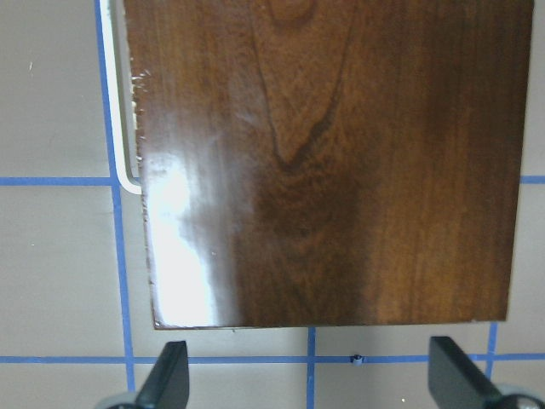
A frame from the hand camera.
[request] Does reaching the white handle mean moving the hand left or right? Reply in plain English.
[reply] That's left.
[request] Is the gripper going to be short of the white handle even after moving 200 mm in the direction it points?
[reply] no
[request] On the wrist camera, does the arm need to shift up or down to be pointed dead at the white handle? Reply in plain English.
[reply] Up, in its own frame.
